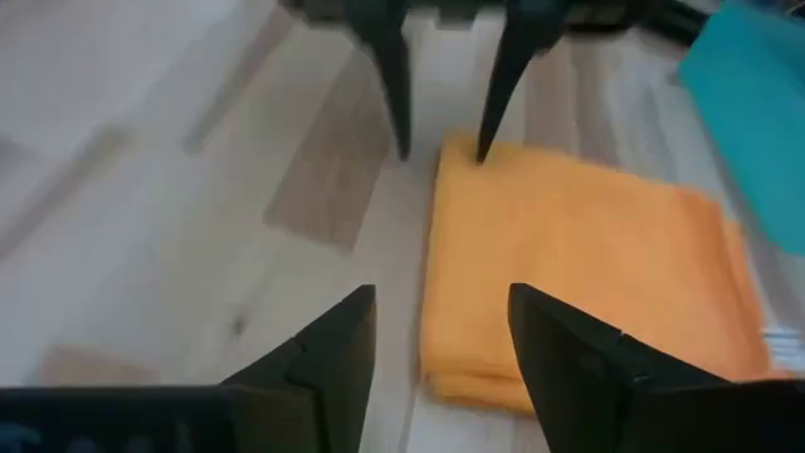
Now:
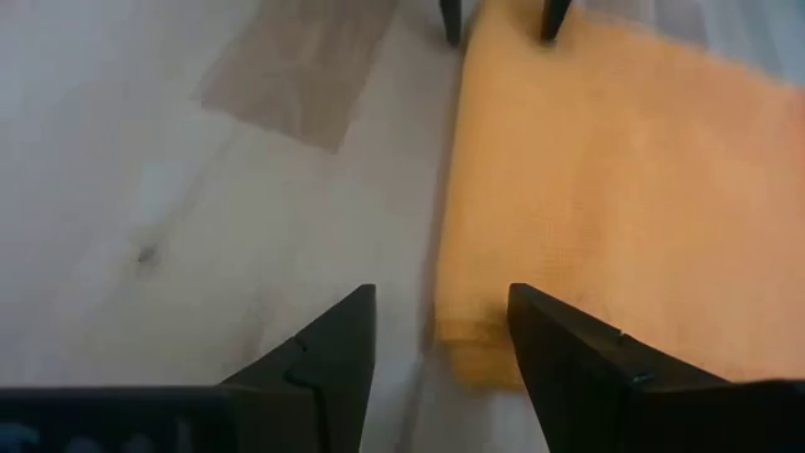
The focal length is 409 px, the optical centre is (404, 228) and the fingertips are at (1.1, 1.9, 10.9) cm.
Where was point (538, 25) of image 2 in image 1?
[475, 153]
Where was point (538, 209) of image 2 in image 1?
[488, 286]
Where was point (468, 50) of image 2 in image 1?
[439, 177]
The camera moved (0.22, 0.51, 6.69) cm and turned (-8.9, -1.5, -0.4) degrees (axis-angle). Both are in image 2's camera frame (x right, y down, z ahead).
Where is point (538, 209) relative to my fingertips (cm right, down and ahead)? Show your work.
In image 1: (488, 286)
Lens distortion: small
Corrected for the turn = (488, 286) rotated by (8.9, 1.5, 0.4) degrees = (498, 223)
Shift in x = 498 - 538 = -40 px
Pixels from centre = 498 - 404 = 94 px
Depth = (focal length * move right - pixels from centre * move ahead) / shift = (409 * 0.22 - 94 * 6.69) / (-40) = (89.98 - 628.86) / (-40) = -538.88 / (-40) = 13.5 cm
Right of the camera = (x - centre x) * depth / focal length = (538 - 404) * 13.5 / 409 = 4.4 cm
Down from the camera = (y - centre y) * depth / focal length = (209 - 228) * 13.5 / 409 = -0.6 cm
Offset = (right, down, depth) - fingertips = (4.4, -0.6, 13.5) - (1.1, 1.9, 10.9) = (3.3, -2.5, 2.6) cm
Between the fingers? no
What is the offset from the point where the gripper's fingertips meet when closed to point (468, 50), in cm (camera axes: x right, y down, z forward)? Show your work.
In image 1: (439, 177)
Lens distortion: small
Corrected for the turn = (439, 177) rotated by (8.9, 1.5, 0.4) degrees = (452, 111)
Shift in y = 111 - 50 = 61 px
Pixels from centre = 111 - 228 = -117 px
Depth = (focal length * move down - pixels from centre * move ahead) / shift = (409 * 0.51 - (-117) * 6.69) / 61 = (208.59 - (-782.73)) / 61 = 991.32 / 61 = 16.3 cm
Right of the camera = (x - centre x) * depth / focal length = (468 - 404) * 16.3 / 409 = 2.6 cm
Down from the camera = (y - centre y) * depth / focal length = (50 - 228) * 16.3 / 409 = -7.1 cm
Offset = (right, down, depth) - fingertips = (2.6, -7.1, 16.3) - (1.1, 1.9, 10.9) = (1.5, -9.0, 5.4) cm
Between the fingers? no
